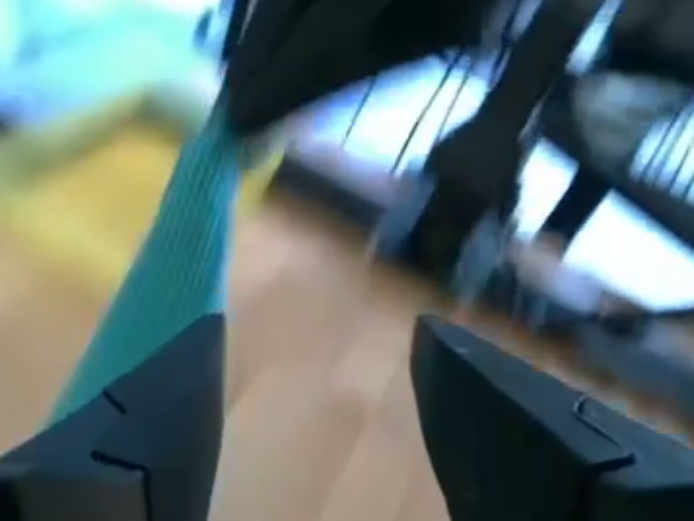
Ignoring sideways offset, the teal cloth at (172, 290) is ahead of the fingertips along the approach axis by 3.6 cm.
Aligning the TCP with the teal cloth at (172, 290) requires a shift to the left.
